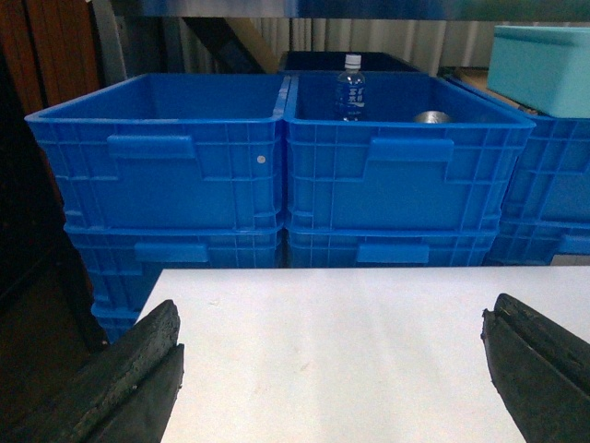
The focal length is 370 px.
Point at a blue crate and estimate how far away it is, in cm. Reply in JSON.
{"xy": [154, 151], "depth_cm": 44.8}
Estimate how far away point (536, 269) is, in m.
0.544
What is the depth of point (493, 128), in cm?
45.5
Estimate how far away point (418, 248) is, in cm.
53.5
